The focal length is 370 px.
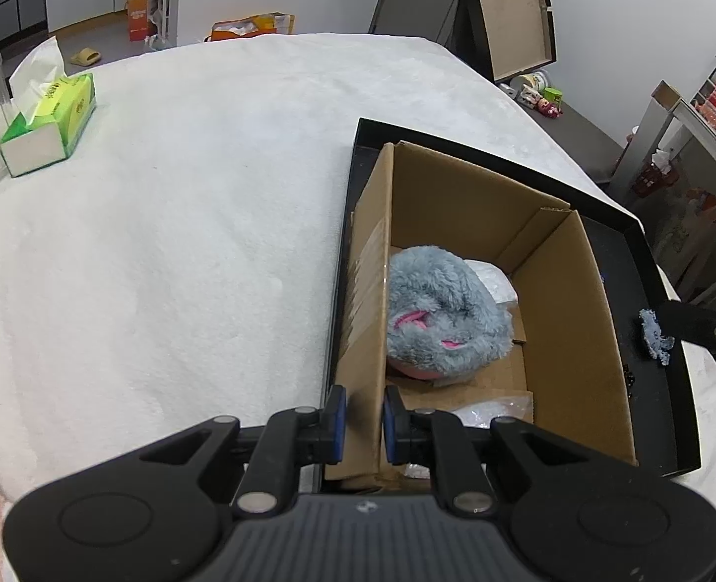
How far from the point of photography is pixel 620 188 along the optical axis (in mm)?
608

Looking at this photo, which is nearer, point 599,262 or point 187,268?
point 187,268

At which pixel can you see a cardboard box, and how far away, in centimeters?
(568, 322), 22.9 centimeters

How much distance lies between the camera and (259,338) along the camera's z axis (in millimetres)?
238

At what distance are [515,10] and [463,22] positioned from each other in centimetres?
18.0

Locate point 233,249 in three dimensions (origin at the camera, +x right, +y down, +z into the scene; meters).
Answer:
(-0.096, -0.033, 0.273)

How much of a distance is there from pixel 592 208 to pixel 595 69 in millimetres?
719

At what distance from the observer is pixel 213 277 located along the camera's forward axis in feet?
0.837

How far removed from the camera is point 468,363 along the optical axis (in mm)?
196

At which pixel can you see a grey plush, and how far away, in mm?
(445, 317), 206 mm

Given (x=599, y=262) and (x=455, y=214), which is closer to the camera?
(x=455, y=214)

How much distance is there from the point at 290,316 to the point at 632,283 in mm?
424

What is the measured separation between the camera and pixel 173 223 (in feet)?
0.906

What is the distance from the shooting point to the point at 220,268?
261 millimetres

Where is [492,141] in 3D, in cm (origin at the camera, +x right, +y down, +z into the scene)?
(19.3, -21.7, 47.5)

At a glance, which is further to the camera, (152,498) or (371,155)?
(371,155)

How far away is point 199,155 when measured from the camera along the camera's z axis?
1.083 ft

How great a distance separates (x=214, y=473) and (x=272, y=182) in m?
0.294

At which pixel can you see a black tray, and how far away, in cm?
(663, 372), 32.0 cm

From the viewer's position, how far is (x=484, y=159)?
1.224 feet
